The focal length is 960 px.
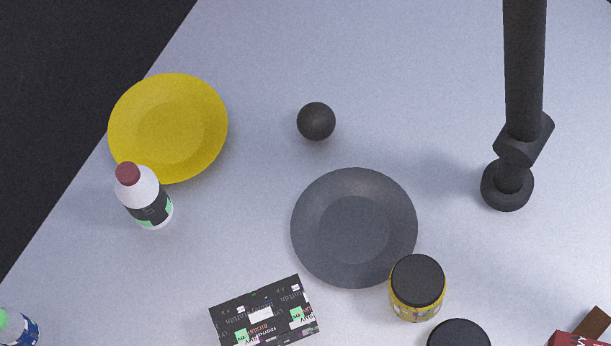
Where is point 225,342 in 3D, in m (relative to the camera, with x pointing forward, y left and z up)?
(1.230, 0.102, -0.217)

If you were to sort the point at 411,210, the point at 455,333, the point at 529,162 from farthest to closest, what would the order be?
the point at 411,210 > the point at 455,333 > the point at 529,162

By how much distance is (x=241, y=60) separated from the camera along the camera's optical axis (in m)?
1.456

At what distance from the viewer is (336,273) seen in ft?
4.307

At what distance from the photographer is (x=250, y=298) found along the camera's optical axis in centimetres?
124.8

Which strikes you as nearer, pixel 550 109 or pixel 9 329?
pixel 9 329

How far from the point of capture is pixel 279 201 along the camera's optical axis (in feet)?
4.493

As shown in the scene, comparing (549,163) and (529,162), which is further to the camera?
(549,163)

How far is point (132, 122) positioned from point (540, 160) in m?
0.596

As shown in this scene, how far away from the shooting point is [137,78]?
91.40 inches

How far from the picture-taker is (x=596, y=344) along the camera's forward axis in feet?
3.549

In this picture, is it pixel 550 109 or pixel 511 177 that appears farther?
pixel 550 109

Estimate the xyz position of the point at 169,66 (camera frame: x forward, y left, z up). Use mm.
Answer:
(1462, 207, 162)

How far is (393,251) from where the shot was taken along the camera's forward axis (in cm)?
131.9

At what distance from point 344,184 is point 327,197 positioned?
31 mm

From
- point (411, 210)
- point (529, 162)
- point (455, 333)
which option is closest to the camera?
point (529, 162)

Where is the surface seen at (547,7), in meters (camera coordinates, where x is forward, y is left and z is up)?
(1.449, -0.367, 0.250)

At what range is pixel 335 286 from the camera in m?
1.302

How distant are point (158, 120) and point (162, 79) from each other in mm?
61

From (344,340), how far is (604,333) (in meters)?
0.344

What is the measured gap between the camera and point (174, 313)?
4.337 ft

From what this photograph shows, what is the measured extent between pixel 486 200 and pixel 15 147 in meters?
1.339

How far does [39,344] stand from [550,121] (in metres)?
0.743
